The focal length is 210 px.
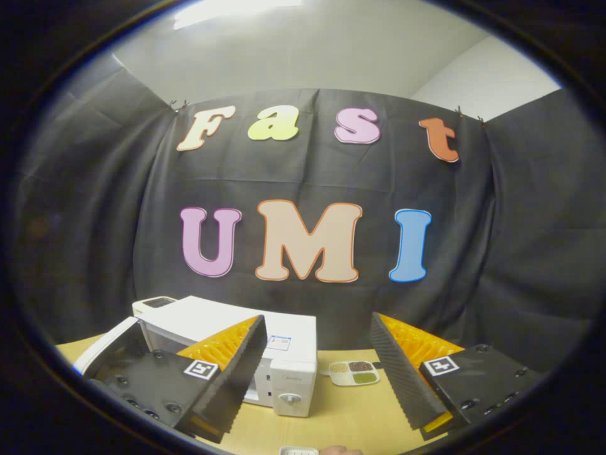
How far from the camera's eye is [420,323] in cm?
63.8

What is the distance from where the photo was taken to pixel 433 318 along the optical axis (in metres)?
0.64

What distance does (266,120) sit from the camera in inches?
29.57

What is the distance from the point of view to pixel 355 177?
686 mm

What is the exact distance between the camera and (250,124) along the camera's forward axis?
75.9 cm

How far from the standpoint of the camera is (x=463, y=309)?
24.30 inches

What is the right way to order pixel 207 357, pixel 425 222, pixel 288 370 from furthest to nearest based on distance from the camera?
pixel 425 222
pixel 288 370
pixel 207 357

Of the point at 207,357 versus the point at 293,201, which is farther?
the point at 293,201

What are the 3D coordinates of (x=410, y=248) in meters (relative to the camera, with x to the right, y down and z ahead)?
(0.392, 0.084, 0.655)

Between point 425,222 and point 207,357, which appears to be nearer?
point 207,357

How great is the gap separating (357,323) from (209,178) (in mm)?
864

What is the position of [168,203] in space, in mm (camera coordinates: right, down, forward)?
(-594, -121, 735)

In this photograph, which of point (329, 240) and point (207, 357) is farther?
point (329, 240)

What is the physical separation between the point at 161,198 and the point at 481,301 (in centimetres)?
151.8

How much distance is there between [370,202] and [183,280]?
82.0cm

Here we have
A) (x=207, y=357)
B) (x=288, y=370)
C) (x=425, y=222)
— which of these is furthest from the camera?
(x=425, y=222)

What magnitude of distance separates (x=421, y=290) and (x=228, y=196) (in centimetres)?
85.0

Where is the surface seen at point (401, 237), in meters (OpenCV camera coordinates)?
(0.352, 0.041, 0.659)

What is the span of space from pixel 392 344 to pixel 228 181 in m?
0.78

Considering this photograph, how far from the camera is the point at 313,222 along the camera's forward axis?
26.84 inches

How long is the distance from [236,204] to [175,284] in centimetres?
47.9

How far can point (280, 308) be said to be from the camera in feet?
2.21

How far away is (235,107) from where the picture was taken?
780 millimetres
